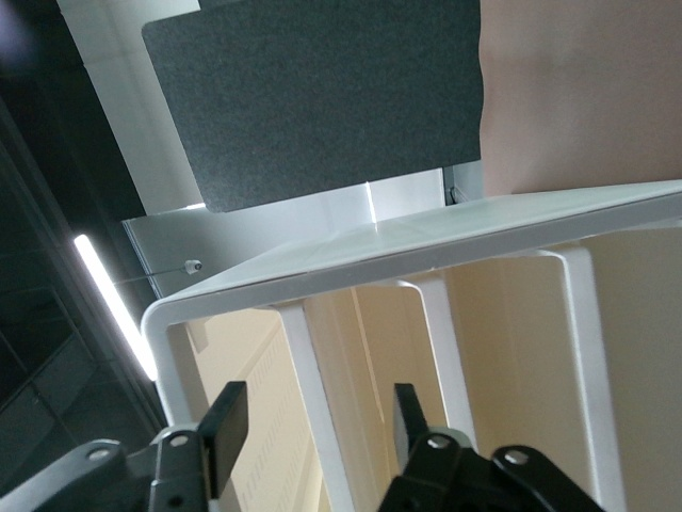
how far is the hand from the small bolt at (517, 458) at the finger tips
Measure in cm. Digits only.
8.2

